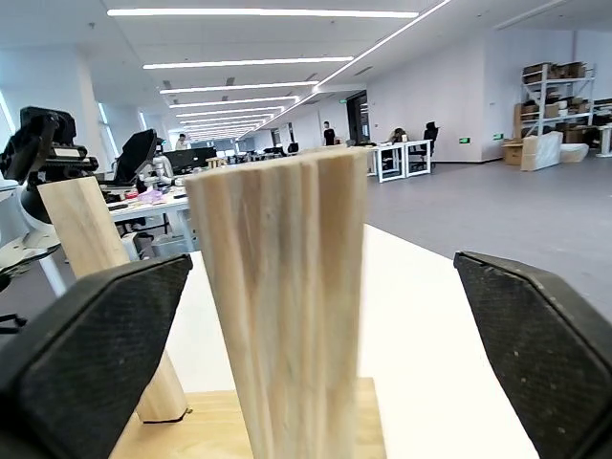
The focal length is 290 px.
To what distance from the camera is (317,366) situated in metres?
0.10

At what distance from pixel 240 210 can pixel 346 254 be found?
31mm

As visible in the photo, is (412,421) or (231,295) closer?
(231,295)

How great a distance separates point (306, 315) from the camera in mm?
88

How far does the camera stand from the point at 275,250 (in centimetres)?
8.0

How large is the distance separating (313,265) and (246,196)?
26 mm

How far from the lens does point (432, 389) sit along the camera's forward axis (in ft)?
0.93

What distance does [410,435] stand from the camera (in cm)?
24.4

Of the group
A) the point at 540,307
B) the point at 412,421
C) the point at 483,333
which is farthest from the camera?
the point at 412,421

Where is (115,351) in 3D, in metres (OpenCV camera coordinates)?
(-0.044, 0.023, 0.063)

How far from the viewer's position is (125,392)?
6.5cm

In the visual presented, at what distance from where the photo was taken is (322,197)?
0.07 meters

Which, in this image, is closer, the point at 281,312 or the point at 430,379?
the point at 281,312

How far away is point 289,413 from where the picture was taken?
0.10 metres

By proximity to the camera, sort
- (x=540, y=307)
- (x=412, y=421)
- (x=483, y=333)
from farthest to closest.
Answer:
(x=412, y=421), (x=483, y=333), (x=540, y=307)

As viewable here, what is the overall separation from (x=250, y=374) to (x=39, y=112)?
0.32 meters

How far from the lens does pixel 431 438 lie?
239 mm

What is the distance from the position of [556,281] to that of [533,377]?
2.2cm

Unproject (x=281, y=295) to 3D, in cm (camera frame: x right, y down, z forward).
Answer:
(-1.1, 1.5, 8.6)

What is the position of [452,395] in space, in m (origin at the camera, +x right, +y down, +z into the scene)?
(0.127, 0.143, 0.275)

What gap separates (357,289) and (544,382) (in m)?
0.05

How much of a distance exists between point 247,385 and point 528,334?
0.272 feet

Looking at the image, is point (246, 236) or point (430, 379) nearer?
point (246, 236)
